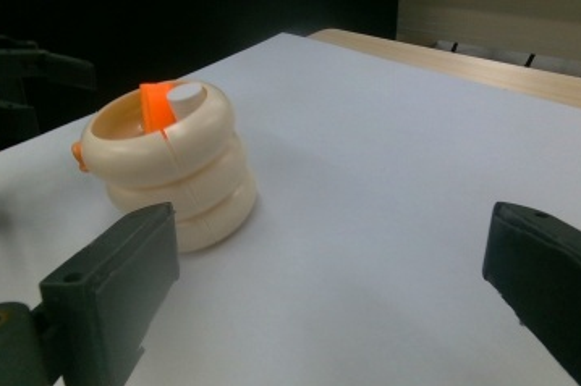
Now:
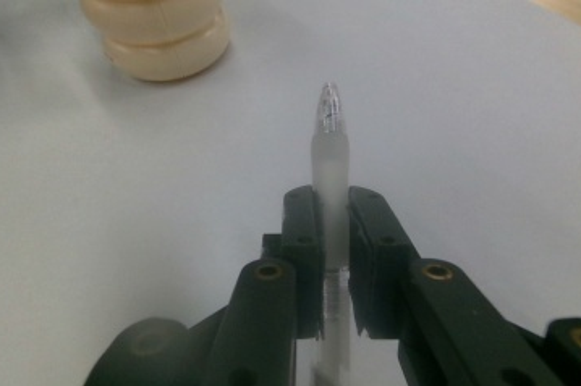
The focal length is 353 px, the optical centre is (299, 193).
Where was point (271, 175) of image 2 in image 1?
[338, 355]
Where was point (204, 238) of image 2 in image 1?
out of view
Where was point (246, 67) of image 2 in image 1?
[279, 217]
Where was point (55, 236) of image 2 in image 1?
out of view
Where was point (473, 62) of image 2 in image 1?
[517, 171]
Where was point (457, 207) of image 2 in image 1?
hidden
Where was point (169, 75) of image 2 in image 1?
[200, 243]
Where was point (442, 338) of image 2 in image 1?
on the gripper
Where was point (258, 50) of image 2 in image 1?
[286, 196]
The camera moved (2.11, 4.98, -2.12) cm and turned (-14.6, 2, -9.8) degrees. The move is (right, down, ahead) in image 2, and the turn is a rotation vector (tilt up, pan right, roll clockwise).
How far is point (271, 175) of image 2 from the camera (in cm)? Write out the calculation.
Same point in image 1: (338, 355)
Lens distortion: small
Without the rotation = (338, 355) rotated by (14.6, -2, 9.8) degrees = (304, 259)
Parallax in y = 259 − 175 = 84 px
Pixels from centre = 259 − 193 = 66 px
Depth = (focal length × move down − pixels from centre × move ahead) ÷ parallax = (353 × 4.98 − 66 × (-2.12)) ÷ 84 = (1757.94 − (-139.92)) ÷ 84 = 1897.86 ÷ 84 = 22.6 cm
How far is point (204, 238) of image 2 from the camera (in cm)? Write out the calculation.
Same point in image 1: out of view, so can't triangulate
Estimated depth ≈ 19.9 cm
